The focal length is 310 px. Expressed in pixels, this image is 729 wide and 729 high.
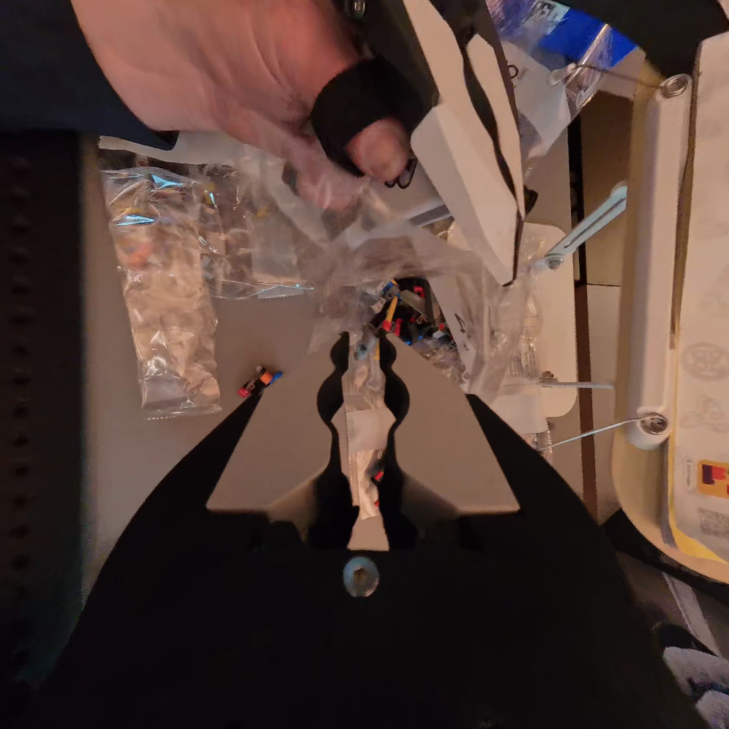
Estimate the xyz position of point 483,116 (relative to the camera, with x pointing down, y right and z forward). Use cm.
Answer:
(-9.8, 4.7, 12.1)

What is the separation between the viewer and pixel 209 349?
26.8cm

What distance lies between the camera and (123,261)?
0.785 feet

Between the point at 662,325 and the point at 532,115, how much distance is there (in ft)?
0.839

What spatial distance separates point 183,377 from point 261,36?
0.230 metres

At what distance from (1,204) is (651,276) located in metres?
0.426

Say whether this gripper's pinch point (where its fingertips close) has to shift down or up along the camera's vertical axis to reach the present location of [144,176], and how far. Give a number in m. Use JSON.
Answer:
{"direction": "up", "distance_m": 0.120}

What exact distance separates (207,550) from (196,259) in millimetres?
265

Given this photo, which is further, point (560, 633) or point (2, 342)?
point (2, 342)

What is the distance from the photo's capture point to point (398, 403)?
0.101m

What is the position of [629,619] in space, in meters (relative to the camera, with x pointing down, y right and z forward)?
(0.040, 0.042, 0.048)

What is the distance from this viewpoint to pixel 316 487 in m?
0.069

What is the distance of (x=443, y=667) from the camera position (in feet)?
0.133

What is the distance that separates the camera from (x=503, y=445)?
0.078 metres

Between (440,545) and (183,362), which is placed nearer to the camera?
(440,545)

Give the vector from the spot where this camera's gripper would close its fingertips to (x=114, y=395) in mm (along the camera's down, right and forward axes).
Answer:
(40, -206, 99)

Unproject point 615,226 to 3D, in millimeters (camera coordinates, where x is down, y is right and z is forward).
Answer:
(-179, 325, 396)

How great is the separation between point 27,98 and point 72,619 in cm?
36.4

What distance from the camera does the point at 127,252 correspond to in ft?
0.787

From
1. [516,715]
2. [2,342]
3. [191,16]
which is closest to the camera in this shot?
[516,715]

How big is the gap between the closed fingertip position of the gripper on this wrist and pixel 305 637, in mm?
122

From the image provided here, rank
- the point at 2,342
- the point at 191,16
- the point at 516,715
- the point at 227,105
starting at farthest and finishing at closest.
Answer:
1. the point at 2,342
2. the point at 227,105
3. the point at 191,16
4. the point at 516,715

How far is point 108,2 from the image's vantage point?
150 mm

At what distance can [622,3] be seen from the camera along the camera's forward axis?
21.2 centimetres

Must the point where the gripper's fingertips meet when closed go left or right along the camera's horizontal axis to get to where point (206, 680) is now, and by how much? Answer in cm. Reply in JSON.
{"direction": "left", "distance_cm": 2.1}

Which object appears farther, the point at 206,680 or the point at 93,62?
the point at 93,62

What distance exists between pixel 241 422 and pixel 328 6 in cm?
14.6
